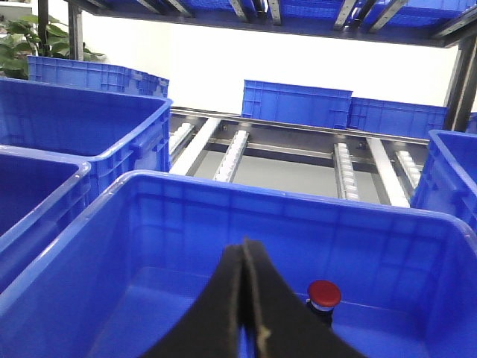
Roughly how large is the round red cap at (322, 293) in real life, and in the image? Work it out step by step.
Actual span: about 3.8 cm
Edges: (308, 293), (340, 293)
Span in the image = 340 - 308 = 32 px
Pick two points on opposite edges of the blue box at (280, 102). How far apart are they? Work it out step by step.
Actual span: about 42.1 cm
Edges: (243, 99), (348, 110)
Span in the image = sqrt((348 - 243)^2 + (110 - 99)^2) = 106 px
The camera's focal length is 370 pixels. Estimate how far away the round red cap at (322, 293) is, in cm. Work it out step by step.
Distance from the camera = focal length * actual span / span in the image = 370 * 3.8 / 32 = 43.9 cm
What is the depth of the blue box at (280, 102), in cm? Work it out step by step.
Distance from the camera = focal length * actual span / span in the image = 370 * 42.1 / 106 = 147.0 cm
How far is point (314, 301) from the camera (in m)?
0.430
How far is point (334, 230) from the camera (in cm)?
47.3
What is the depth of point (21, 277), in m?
0.316
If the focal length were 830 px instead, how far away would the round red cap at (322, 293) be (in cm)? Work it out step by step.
Distance from the camera = focal length * actual span / span in the image = 830 * 3.8 / 32 = 98.6 cm
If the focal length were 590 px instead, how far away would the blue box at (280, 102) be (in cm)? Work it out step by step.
Distance from the camera = focal length * actual span / span in the image = 590 * 42.1 / 106 = 234.3 cm
